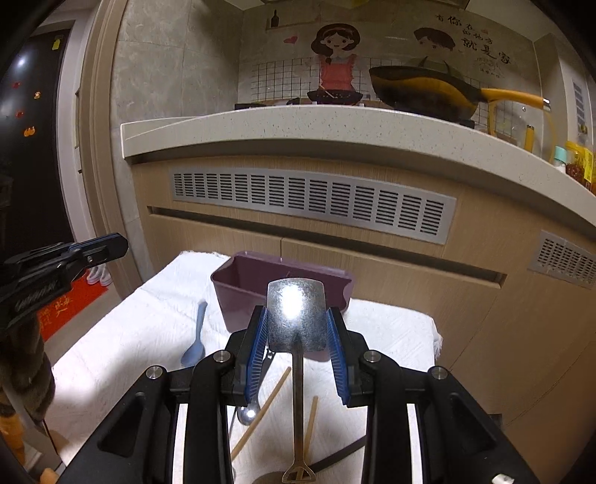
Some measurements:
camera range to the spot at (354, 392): 6.5 centimetres
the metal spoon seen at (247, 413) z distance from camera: 23.2 centimetres
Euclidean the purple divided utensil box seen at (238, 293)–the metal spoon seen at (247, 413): 16.0 centimetres
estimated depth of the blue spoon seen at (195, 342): 32.4 centimetres
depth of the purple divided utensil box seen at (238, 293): 29.1 centimetres
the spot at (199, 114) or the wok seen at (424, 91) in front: the wok seen at (424, 91)
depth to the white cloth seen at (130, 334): 31.5 centimetres
